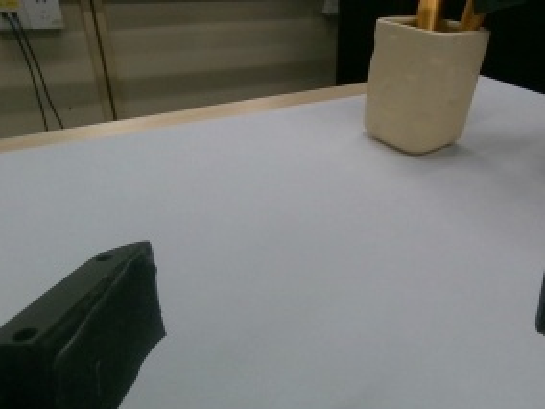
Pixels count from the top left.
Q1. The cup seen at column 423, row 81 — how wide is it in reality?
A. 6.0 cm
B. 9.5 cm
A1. B

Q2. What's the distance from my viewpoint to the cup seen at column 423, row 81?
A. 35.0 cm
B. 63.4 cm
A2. A

